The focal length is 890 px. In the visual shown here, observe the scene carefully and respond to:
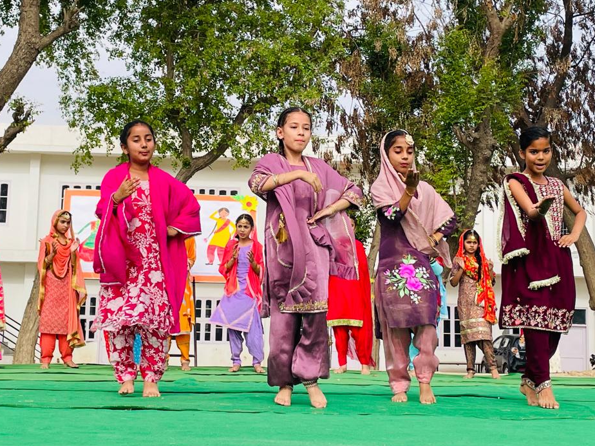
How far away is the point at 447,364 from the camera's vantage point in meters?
23.5

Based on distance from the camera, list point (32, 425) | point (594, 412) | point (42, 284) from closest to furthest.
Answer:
point (32, 425) < point (594, 412) < point (42, 284)

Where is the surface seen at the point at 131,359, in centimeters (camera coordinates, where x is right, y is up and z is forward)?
(-113, -93, 614)

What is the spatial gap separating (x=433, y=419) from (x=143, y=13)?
13402mm

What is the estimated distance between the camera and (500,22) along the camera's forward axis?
54.9 feet

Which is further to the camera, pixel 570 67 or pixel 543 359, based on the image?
pixel 570 67

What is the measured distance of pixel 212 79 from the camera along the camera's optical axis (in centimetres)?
1566

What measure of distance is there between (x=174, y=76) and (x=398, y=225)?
1121cm

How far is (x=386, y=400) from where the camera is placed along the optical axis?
5.90m

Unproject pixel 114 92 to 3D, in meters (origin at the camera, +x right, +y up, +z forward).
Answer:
(-3.24, 2.30, 15.79)

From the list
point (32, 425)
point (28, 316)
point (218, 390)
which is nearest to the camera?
point (32, 425)

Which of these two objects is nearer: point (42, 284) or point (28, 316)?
point (42, 284)

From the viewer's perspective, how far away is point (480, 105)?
15.7 metres

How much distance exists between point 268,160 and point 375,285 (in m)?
1.21

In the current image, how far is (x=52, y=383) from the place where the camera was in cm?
723

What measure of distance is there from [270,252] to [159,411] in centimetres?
131

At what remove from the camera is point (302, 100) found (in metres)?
15.3

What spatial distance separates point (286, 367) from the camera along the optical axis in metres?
5.39

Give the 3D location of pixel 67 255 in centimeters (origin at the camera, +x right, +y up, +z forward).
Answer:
(-280, -40, 1092)

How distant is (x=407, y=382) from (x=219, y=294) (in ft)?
63.0

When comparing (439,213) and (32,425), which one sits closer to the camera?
(32,425)

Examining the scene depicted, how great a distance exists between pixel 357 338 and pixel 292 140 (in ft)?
19.7

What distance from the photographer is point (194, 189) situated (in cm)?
2461
